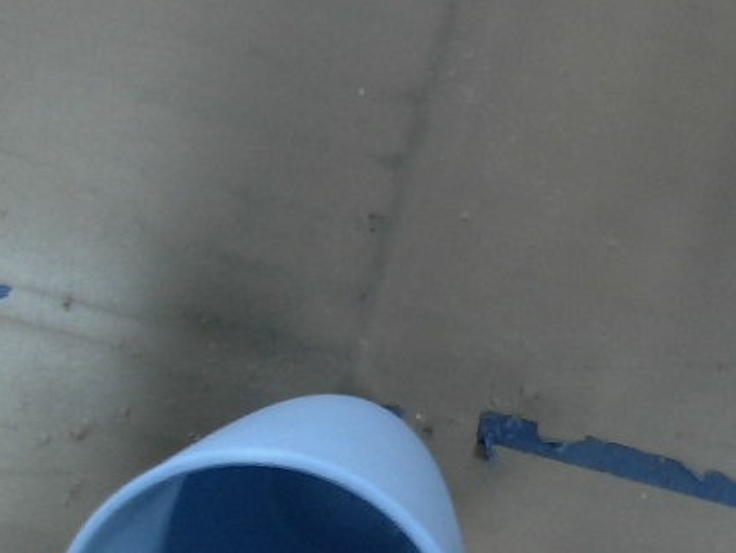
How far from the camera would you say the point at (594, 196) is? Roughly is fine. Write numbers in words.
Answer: twenty-four centimetres
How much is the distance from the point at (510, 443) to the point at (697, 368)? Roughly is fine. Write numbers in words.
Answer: six centimetres
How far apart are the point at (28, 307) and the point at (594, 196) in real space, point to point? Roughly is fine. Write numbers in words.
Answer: seventeen centimetres
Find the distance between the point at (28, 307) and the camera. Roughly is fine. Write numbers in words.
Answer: twenty-four centimetres
